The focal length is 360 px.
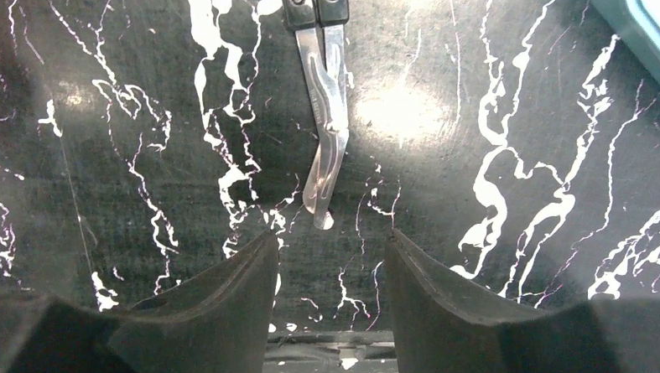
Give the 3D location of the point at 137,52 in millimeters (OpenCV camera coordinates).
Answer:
(-81, -56, 153)

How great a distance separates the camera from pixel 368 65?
0.163m

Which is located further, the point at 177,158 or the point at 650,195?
the point at 650,195

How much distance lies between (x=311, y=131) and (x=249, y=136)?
2.9cm

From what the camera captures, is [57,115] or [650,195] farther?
[650,195]

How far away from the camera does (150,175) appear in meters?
0.178

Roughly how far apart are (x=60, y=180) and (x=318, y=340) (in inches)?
6.87

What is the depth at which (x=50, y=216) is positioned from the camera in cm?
18.3

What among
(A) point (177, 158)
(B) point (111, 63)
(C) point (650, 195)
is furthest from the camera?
(C) point (650, 195)

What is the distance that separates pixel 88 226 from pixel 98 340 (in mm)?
173

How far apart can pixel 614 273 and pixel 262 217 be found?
0.758 ft

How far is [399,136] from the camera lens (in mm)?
179

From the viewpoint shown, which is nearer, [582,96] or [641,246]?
[582,96]

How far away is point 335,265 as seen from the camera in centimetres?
21.2

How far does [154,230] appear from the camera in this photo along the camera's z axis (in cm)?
19.1

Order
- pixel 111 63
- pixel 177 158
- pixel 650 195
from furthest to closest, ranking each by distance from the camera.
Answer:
pixel 650 195 → pixel 177 158 → pixel 111 63

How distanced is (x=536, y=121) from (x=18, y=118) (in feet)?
0.796

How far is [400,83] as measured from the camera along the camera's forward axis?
16.8cm

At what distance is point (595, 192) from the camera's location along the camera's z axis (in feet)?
0.670

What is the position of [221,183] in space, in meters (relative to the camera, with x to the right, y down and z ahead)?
(-0.054, -0.002, 0.183)

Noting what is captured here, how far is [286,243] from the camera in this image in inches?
7.97

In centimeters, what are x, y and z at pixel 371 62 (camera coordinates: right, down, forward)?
(1.8, -5.5, 16.3)

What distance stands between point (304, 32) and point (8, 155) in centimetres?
14.7
